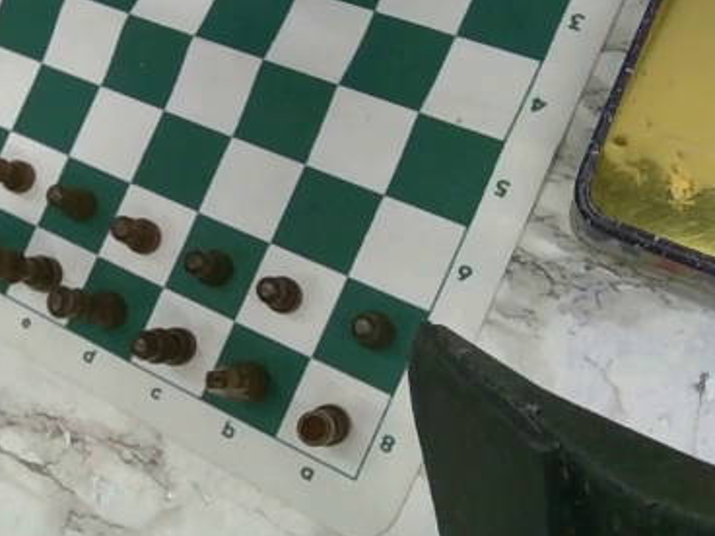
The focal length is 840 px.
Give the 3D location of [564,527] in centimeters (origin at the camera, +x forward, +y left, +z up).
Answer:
(8.7, -2.0, -2.5)

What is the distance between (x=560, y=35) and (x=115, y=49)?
200 mm

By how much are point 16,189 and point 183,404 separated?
5.24 inches

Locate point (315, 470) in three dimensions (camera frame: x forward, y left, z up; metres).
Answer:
(0.349, 0.018, -0.083)

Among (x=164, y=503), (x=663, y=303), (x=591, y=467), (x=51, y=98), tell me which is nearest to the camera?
(x=591, y=467)

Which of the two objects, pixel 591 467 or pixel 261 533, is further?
pixel 261 533

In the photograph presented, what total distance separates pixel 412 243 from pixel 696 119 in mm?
114

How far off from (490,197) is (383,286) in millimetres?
56

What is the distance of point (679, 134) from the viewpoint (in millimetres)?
336

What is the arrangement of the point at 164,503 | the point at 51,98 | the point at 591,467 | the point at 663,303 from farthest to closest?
the point at 51,98 > the point at 164,503 > the point at 663,303 > the point at 591,467

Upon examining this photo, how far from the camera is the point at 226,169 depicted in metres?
0.372

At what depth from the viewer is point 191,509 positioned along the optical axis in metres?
0.358

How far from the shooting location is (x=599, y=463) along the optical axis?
89 mm

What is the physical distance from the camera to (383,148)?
359 mm

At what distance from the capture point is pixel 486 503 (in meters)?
0.112

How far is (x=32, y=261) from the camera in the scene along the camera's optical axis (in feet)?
1.195

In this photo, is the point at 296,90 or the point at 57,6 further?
the point at 57,6

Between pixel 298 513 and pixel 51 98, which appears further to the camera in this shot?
pixel 51 98

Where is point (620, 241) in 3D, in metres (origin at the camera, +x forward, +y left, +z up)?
(0.300, -0.086, 0.009)

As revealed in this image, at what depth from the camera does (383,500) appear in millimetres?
343

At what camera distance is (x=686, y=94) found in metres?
0.337

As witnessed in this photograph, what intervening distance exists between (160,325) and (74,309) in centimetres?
4.5
